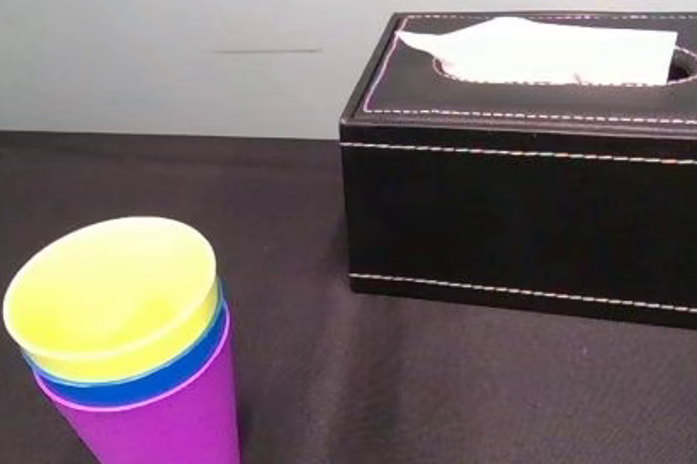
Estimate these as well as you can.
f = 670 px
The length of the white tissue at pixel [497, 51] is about eleven centimetres.
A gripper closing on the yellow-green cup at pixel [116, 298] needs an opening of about six centimetres.
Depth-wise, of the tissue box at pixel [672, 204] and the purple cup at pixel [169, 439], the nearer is the purple cup.
